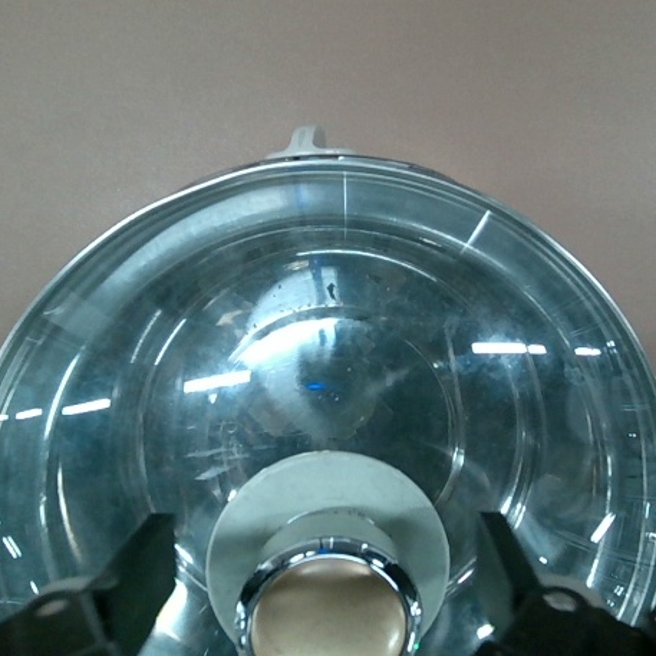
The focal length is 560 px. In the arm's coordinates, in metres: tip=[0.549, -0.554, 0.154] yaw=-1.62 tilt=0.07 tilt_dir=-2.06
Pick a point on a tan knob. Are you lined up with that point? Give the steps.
Tan knob: pixel (329, 620)
Spot straight below the gripper: (327, 528)
Gap right in the image ≈ 0.001 m
Gap up in the image ≈ -0.011 m
Image right, in the arm's axes = (cos(yaw), sin(yaw)) = (cos(-1.62), sin(-1.62)) = (-0.049, -0.999)
Image up, in the arm's axes = (-sin(yaw), cos(yaw)) = (0.999, -0.049)
Move = gap right * image right + gap up * image up = 0.001 * (-0.049, -0.999) + (-0.011) * (0.999, -0.049) = (-0.011, 0.000) m
Goal = tip + move = (0.549, -0.554) + (-0.011, 0.000) = (0.538, -0.554) m
Length of the move = sqrt((-0.011)^2 + 0.000^2) = 0.011 m
Lined up (within 0.02 m)? 0.011 < 0.02, so yes
